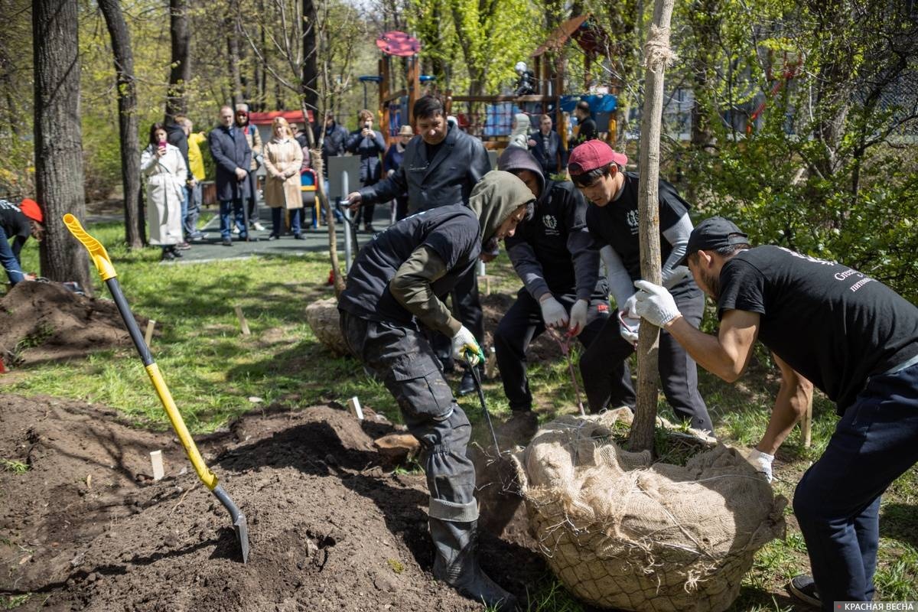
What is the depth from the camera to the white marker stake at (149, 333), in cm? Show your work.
Edges: (152, 319), (146, 344)
Actual span across the view ≈ 22.0 cm
Span in pixels = √((152 − 146)² + (344 − 319)²) = 26 px
Focal length ≈ 750 px
Distance = focal length × actual span ÷ span in pixels = 750 × 22.0 ÷ 26 = 634.6 cm
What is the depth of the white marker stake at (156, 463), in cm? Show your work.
Edges: (155, 450), (159, 480)
Actual span across the view ≈ 16.8 cm
Span in pixels = √((159 − 155)² + (480 − 450)²) = 30 px
Distance = focal length × actual span ÷ span in pixels = 750 × 16.8 ÷ 30 = 420.0 cm
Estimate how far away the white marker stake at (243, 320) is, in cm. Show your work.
Edges: (237, 305), (247, 336)
Actual span across the view ≈ 30.3 cm
Span in pixels = √((247 − 237)² + (336 − 305)²) = 33 px
Distance = focal length × actual span ÷ span in pixels = 750 × 30.3 ÷ 33 = 688.6 cm
